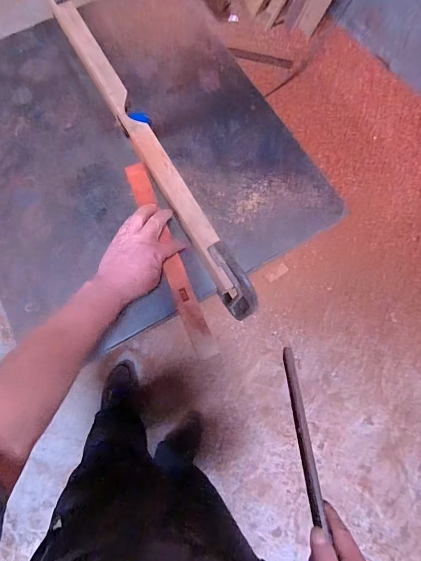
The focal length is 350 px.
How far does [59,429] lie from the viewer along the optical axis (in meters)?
1.194

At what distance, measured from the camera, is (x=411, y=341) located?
4.580ft

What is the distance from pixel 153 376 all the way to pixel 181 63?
3.284ft

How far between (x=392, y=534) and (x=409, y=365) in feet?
1.786

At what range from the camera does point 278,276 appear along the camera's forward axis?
1.366 metres

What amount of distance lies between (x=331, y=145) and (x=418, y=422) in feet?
3.571

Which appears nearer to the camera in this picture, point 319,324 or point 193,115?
point 193,115

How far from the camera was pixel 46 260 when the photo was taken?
0.538 m

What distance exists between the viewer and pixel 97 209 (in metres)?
0.565

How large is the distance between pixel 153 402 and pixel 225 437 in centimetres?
27.3

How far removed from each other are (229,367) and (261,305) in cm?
25.4

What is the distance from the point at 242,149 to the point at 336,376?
39.24 inches

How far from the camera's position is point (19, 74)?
2.011ft

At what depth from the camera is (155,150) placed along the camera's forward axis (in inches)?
21.37

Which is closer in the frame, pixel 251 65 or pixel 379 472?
pixel 379 472

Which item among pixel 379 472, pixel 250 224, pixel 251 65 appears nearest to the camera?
pixel 250 224

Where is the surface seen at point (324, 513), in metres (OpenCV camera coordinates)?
(0.121, 0.254, 0.417)

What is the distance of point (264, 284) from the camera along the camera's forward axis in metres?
1.353

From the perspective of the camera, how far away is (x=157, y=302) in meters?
0.539

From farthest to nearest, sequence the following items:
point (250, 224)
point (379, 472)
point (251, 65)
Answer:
point (251, 65), point (379, 472), point (250, 224)

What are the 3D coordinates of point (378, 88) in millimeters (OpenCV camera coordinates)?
(693, -807, 1515)

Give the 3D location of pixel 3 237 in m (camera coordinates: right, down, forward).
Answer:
(-0.343, -0.071, 0.540)

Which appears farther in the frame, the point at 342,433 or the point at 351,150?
the point at 351,150
